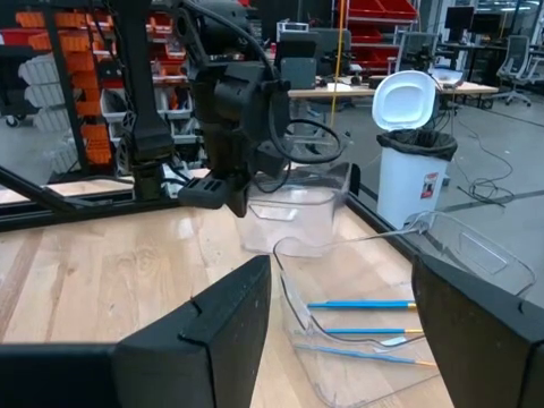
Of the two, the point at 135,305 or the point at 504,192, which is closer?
the point at 135,305

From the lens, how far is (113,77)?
250.9cm

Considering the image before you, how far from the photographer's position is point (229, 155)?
0.464 meters

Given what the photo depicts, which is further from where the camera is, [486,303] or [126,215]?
[126,215]

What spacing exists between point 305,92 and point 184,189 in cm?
202.8

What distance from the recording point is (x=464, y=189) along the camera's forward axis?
2816 mm

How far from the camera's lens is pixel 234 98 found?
381mm

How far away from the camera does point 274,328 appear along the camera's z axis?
17.72 inches

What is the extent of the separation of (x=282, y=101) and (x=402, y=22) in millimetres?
5338

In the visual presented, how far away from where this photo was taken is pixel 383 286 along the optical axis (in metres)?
0.514

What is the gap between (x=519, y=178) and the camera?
3.013 m

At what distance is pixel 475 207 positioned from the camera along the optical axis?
254.4cm

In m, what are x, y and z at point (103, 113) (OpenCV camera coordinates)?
(-1.089, -0.587, 2.494)

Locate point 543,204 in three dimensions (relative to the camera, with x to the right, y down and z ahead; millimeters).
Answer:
(2059, 4, 2589)

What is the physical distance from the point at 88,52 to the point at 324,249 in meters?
2.441

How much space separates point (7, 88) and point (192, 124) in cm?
253.3

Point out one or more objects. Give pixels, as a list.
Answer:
- clear plastic bin (295, 215)

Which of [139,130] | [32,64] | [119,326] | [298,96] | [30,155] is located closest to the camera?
[119,326]
